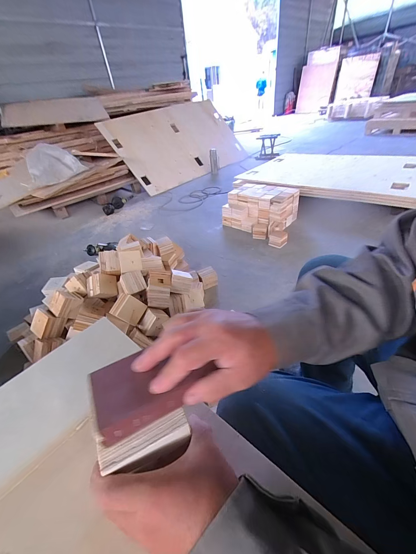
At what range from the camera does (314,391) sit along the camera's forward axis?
39.8 cm

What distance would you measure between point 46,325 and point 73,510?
852 mm

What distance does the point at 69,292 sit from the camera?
1.065m

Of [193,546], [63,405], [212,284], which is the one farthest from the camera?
[212,284]

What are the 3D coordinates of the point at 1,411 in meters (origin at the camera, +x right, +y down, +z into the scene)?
(-0.324, 0.211, 0.370)

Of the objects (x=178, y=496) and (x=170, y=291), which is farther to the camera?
(x=170, y=291)

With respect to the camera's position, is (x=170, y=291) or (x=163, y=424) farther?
(x=170, y=291)

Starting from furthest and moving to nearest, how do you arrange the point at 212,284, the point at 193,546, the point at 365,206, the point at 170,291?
the point at 365,206 → the point at 212,284 → the point at 170,291 → the point at 193,546

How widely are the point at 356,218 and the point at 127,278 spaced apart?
164.0 centimetres

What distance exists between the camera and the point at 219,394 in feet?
0.790

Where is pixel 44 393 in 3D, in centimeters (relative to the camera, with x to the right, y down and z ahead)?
(-26.5, 18.9, 38.3)

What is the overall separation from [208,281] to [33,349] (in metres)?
0.850

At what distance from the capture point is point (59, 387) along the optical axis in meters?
0.390

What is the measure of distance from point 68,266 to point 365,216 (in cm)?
228.3

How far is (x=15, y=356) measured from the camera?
3.740 feet

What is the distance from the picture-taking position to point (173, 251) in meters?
1.455

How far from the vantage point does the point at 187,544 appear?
0.644 feet

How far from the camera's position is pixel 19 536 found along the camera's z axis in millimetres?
263

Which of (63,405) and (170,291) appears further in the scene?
(170,291)

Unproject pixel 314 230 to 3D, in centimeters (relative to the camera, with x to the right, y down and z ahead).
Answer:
(77.1, -33.5, 171.3)

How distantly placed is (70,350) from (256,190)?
1.757 meters

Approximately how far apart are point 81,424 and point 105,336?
0.158 metres

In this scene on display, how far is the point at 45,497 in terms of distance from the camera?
288 mm
